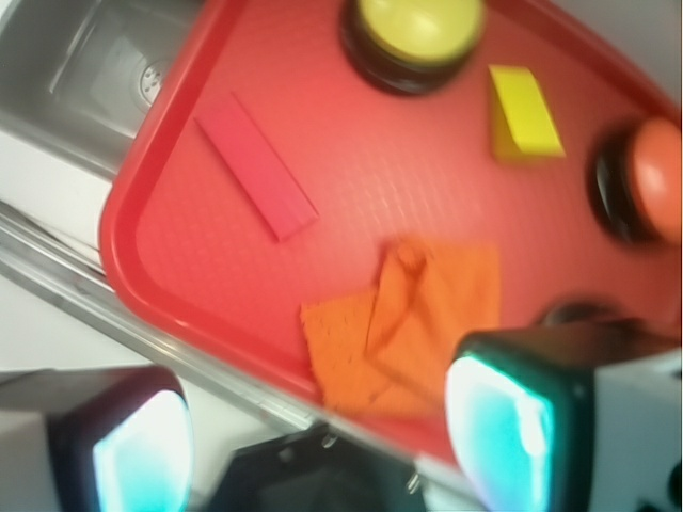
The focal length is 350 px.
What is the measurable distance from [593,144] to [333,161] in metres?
0.20

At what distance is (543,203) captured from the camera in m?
0.25

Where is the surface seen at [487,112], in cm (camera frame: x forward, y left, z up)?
(25.0, -11.9, 10.8)

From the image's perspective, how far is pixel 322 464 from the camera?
21.5 cm

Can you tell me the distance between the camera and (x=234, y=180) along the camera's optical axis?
23.8cm

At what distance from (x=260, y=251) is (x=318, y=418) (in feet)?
0.39

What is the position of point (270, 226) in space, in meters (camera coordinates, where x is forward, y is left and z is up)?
(0.238, 0.036, 0.023)

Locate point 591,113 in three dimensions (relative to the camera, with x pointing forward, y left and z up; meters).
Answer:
(0.254, -0.207, 0.114)

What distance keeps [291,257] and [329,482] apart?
0.14 m

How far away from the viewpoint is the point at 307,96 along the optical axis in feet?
0.79

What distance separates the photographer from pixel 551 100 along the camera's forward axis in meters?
0.25

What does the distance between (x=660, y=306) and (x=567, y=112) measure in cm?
17.2

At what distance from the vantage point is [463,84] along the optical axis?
249 mm

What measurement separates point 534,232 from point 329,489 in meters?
0.22

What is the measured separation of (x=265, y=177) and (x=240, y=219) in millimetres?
32

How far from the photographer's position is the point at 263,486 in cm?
20.7

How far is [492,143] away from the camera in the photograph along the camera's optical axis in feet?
0.82

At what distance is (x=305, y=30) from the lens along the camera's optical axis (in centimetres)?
24.1
